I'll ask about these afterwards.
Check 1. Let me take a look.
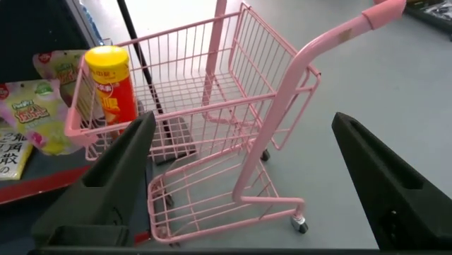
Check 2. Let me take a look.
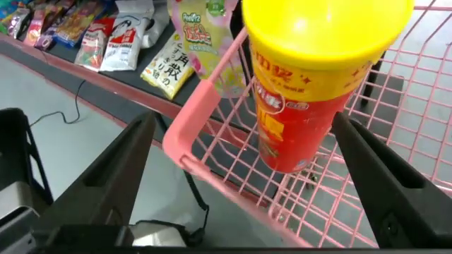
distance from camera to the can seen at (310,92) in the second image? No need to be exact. The z-distance from the camera to the can seen at (310,92) in the second image is 4 in.
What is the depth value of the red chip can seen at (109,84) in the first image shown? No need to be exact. The camera depth at the red chip can seen at (109,84) in the first image shown is 16 in.
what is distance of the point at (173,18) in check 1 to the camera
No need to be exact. The depth of the point at (173,18) in check 1 is 94 in.
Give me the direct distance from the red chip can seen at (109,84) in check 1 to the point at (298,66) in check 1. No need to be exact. The real-world distance between the red chip can seen at (109,84) in check 1 and the point at (298,66) in check 1 is approximately 13 in.
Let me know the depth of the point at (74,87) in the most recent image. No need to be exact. The distance from the camera to the point at (74,87) in the most recent image is 52 in.
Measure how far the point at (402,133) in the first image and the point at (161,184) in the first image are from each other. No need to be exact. The point at (161,184) in the first image lies at a distance from the point at (402,133) in the first image of about 54 in.
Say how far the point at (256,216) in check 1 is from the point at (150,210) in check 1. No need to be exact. The segment joining the point at (256,216) in check 1 and the point at (150,210) in check 1 has a length of 18 in.
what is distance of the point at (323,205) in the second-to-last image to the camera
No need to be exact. The point at (323,205) in the second-to-last image appears at a camera distance of 43 in.
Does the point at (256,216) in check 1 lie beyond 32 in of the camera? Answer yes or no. yes
